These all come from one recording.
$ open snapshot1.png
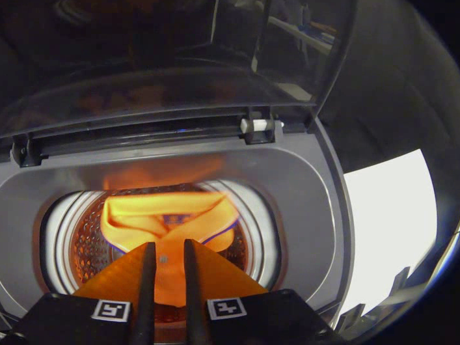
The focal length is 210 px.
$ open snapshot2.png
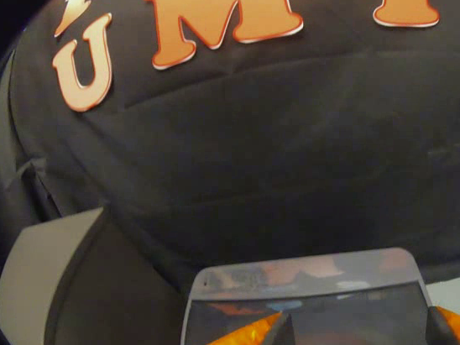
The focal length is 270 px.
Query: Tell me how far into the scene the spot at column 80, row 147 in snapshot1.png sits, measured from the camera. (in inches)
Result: Somewhere near 6.0 in.
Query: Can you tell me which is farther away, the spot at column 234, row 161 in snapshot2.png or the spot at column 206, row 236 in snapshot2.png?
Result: Probably the spot at column 206, row 236 in snapshot2.png.
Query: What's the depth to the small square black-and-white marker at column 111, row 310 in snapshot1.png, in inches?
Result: 2.3 in or so.
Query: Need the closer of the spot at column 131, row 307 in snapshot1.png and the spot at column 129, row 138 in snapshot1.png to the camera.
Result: The spot at column 131, row 307 in snapshot1.png, by the look of it.
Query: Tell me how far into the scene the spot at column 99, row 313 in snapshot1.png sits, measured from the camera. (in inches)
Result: The spot at column 99, row 313 in snapshot1.png sits about 2.1 in away.
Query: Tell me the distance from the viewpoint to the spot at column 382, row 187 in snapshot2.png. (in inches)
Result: Roughly 28.1 in from the viewpoint.
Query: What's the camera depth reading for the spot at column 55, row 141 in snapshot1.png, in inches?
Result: The camera is 5.6 in from the spot at column 55, row 141 in snapshot1.png.
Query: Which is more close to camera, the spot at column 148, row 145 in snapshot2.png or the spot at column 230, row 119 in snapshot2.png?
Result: Pretty sure it's the spot at column 230, row 119 in snapshot2.png.
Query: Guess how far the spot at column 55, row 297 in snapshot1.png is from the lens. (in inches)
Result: Its depth is about 2.0 in.
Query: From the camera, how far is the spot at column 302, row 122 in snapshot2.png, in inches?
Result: Roughly 26.3 in.
